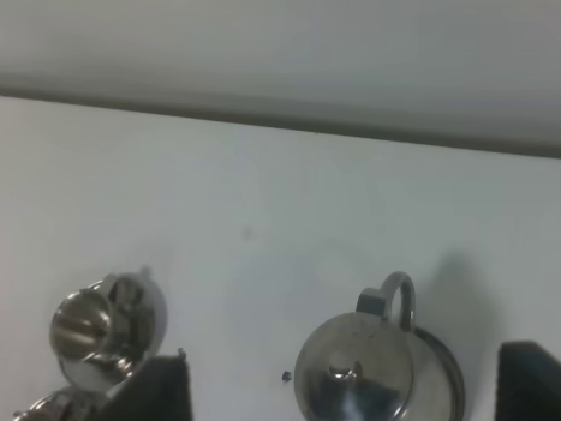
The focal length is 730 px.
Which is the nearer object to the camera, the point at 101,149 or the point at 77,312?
the point at 77,312

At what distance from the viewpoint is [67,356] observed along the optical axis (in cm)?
57.1

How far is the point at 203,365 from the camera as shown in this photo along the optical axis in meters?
0.56

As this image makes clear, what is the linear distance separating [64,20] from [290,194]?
0.24 metres

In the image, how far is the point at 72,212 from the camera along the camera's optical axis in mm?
681

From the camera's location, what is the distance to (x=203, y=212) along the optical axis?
616mm

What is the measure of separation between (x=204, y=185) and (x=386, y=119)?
0.539 ft

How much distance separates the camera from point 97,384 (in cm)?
11.3

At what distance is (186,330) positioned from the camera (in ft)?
1.90

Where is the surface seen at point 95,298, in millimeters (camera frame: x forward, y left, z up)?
(583, 144, -68)

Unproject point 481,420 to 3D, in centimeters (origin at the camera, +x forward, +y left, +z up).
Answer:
(46.0, -12.6, -13.2)

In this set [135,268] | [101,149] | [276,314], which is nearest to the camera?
[276,314]

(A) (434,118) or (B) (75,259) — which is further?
(B) (75,259)

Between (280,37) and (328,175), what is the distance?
114 millimetres

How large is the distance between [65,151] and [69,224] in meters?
0.08

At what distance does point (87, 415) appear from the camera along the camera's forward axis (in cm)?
10.8

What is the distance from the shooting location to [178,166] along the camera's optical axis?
649 millimetres

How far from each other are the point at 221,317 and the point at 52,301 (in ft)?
0.56

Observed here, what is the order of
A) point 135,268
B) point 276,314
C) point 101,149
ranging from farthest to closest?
point 101,149 > point 135,268 > point 276,314

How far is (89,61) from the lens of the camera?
2.261 ft

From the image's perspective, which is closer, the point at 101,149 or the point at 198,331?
the point at 198,331

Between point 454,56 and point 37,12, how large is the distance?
352 mm

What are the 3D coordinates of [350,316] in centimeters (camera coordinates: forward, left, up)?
(42.5, -4.1, -6.2)
